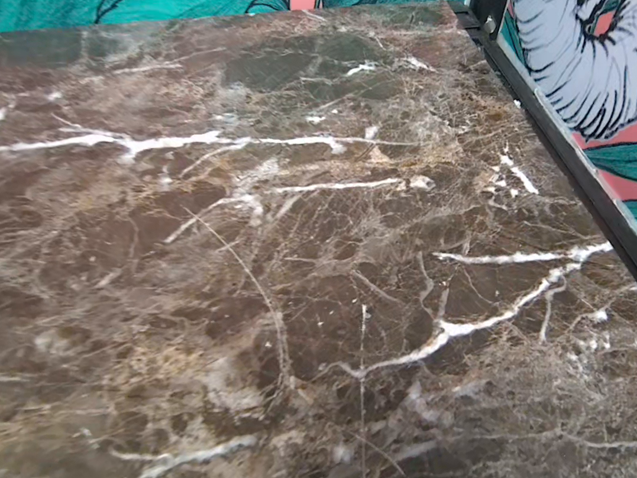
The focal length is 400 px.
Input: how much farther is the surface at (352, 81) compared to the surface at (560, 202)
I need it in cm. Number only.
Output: 8.4
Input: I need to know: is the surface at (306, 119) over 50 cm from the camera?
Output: no
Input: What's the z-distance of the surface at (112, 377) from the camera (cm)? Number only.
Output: 20.8
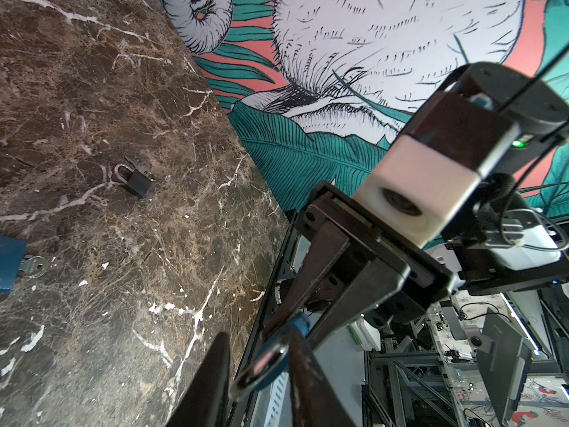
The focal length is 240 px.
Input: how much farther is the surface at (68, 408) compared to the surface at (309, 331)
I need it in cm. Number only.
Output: 6.0
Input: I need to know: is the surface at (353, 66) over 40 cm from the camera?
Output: yes
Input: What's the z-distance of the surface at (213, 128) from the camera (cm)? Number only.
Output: 54.8
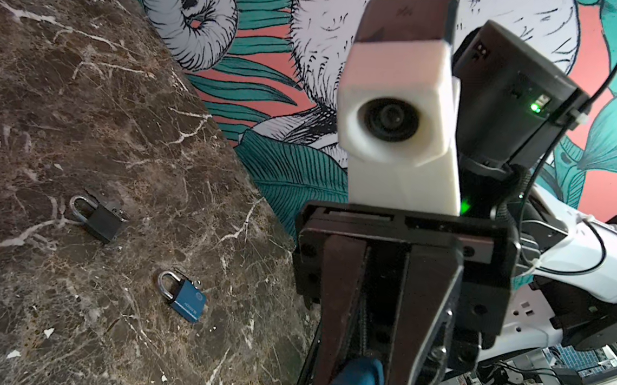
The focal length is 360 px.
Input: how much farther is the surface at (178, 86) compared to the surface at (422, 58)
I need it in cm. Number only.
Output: 55.7
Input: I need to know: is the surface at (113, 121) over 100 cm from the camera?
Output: no
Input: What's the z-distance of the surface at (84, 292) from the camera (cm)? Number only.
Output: 33.3
